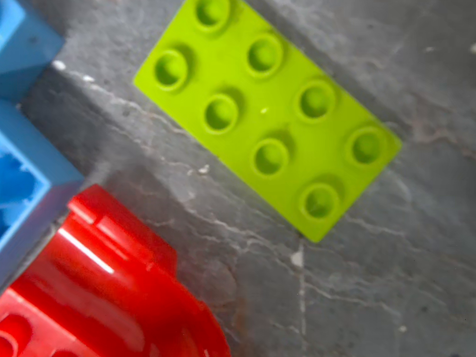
Prompt: To get to the red lego at <97, 309> in this view, which way must the lime green lego at <254, 100> slide, left or right?
Response: Left

Prompt: Image-space vertical direction needed to move the lime green lego at <254, 100> onto the red lego at <97, 309>: up or down?
Response: Down

